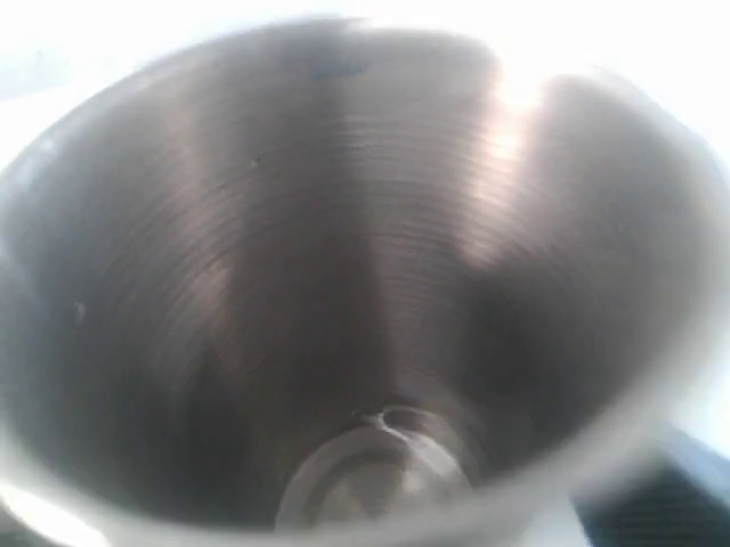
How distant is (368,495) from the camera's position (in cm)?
15.2

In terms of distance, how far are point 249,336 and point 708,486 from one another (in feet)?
0.28

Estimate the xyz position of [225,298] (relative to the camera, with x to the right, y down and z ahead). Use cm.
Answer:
(-2.8, 1.0, 11.4)

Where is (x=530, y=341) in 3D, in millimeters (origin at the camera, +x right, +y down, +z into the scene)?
(34, 19, 115)

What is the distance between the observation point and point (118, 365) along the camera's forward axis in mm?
87

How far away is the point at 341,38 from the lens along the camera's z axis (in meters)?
0.10

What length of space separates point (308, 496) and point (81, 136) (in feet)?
0.36

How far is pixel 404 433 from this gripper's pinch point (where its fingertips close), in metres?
0.05

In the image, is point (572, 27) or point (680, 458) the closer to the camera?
point (680, 458)

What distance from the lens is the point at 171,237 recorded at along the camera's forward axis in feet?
0.33

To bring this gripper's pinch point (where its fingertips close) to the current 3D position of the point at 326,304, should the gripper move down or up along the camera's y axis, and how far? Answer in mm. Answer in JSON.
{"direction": "up", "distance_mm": 19}

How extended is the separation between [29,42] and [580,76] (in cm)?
38.1

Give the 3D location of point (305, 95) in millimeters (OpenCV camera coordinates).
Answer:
(-11, -29, 108)

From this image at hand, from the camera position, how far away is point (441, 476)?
6.05 inches

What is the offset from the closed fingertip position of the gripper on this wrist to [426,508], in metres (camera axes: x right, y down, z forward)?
(0.015, 0.036, 0.029)

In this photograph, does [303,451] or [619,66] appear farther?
[619,66]

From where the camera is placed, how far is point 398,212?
123 millimetres

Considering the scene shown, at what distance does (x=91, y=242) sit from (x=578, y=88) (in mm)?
75

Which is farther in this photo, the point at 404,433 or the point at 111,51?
the point at 111,51

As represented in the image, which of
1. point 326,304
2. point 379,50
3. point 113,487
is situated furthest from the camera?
point 326,304

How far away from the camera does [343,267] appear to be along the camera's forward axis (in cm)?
13.1

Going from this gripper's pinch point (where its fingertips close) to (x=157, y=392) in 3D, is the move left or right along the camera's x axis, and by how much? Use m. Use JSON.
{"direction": "left", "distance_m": 0.037}

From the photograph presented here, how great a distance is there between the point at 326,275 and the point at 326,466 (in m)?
0.06

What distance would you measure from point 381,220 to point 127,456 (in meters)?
0.07

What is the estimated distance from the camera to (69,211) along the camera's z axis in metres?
0.08

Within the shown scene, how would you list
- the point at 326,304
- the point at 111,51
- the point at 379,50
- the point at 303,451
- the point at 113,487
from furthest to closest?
the point at 111,51, the point at 303,451, the point at 326,304, the point at 379,50, the point at 113,487

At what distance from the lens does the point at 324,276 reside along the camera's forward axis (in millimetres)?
131
